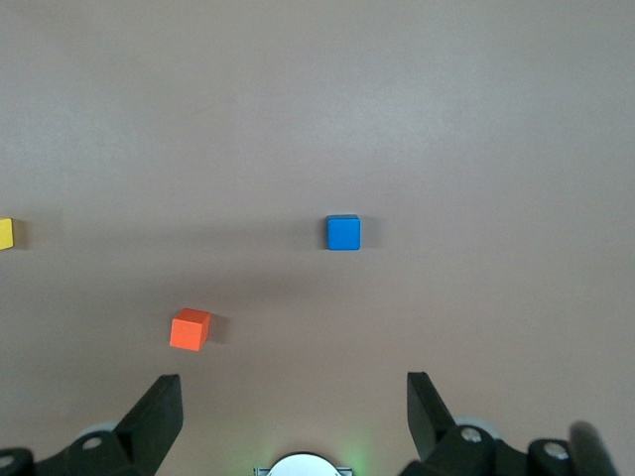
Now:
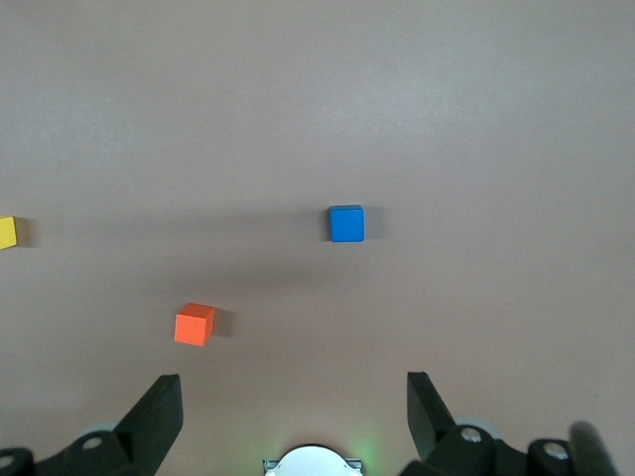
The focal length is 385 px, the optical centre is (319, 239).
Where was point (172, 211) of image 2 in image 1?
[171, 217]
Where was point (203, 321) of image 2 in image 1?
[199, 326]
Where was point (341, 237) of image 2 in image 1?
[338, 245]
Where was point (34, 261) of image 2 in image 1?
[30, 263]
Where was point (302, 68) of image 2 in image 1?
[303, 82]
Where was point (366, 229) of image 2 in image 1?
[362, 238]
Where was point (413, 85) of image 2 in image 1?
[409, 101]
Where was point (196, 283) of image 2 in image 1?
[193, 288]
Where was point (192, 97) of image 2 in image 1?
[196, 106]
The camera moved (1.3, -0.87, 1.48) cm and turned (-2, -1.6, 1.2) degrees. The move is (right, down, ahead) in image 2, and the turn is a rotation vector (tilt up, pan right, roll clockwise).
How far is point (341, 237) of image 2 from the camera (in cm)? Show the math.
In image 1: (338, 245)
Lens distortion: small
Corrected for the turn = (338, 245) rotated by (2, 1.6, -1.2) degrees = (349, 231)
Parallax in x = 349 - 341 = 8 px, too small to triangulate
Depth ≈ 58.0 cm
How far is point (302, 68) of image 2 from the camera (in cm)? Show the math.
In image 1: (303, 82)
Lens distortion: small
Corrected for the turn = (303, 82) rotated by (2, 1.6, -1.2) degrees = (310, 67)
Parallax in x = 310 - 302 = 8 px, too small to triangulate
Depth ≈ 57.4 cm
